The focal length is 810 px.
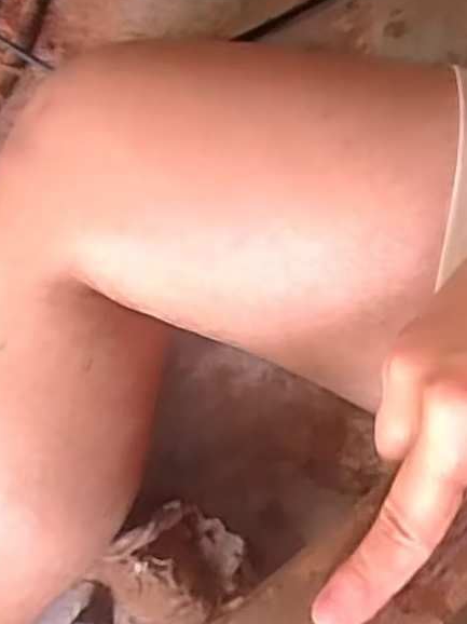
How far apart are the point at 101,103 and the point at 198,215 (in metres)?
0.071

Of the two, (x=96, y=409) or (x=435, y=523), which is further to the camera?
(x=96, y=409)

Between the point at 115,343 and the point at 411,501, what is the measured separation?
0.639ft

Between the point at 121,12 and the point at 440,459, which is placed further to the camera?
the point at 121,12

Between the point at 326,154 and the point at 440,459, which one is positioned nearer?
the point at 440,459

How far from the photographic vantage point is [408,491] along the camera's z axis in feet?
0.850

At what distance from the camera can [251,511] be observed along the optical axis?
1.750ft

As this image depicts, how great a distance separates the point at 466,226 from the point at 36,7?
1.269 feet

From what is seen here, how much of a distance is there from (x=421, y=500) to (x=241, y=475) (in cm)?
29.1

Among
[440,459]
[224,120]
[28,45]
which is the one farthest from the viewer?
[28,45]

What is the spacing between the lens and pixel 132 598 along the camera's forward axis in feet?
1.504

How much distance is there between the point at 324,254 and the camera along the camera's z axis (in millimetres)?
381

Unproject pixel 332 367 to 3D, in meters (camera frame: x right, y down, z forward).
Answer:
(0.051, 0.028, 0.422)

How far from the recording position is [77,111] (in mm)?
385

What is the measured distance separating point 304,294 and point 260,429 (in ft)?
0.585

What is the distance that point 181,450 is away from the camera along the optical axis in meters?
0.539

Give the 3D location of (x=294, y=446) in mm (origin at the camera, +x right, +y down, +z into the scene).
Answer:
(40, 88, 547)

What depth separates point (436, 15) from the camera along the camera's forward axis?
2.003 ft

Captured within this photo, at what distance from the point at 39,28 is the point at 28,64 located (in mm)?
34

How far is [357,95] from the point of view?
39.0cm

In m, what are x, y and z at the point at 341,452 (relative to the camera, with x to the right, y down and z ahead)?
(0.071, 0.092, 0.549)

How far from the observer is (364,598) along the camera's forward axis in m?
0.263

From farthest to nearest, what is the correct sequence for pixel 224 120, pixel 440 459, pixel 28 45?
pixel 28 45
pixel 224 120
pixel 440 459
